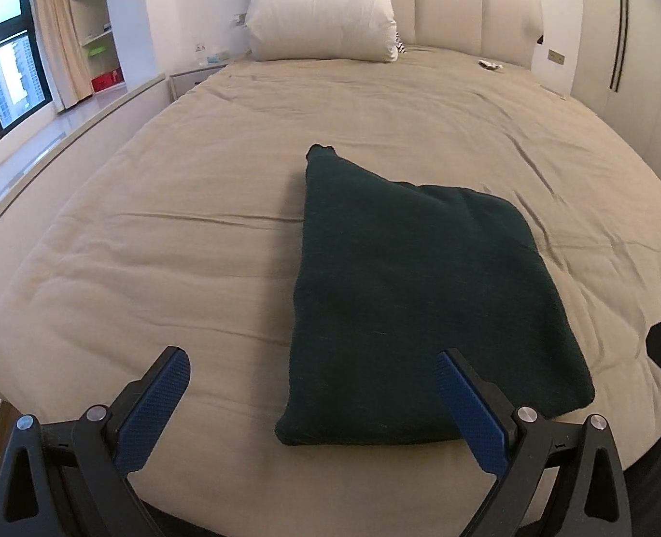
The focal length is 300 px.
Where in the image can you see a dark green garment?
(422, 301)

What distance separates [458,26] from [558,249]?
1835 mm

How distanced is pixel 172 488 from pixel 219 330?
0.153 meters

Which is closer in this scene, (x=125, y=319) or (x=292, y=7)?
(x=125, y=319)

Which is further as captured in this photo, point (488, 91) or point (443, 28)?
point (443, 28)

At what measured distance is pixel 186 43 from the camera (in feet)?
4.717

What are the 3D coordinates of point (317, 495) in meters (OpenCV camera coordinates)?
(-0.006, 0.161, 0.171)

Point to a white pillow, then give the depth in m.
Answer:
(320,16), 0.900 m

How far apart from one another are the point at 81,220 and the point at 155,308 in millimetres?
281

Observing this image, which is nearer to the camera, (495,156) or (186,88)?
(495,156)

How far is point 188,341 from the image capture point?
0.253 m

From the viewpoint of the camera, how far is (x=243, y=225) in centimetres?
36.1

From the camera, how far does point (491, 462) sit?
0.064 m

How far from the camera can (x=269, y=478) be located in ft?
0.583

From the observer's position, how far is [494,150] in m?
0.521

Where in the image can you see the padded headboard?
(465, 6)

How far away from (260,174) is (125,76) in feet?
6.430

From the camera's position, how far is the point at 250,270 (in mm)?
314

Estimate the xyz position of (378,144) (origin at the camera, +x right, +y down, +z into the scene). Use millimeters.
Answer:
(89, -221, 507)

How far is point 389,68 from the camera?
3.047 feet

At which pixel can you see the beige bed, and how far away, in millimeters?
(175,223), 368 millimeters
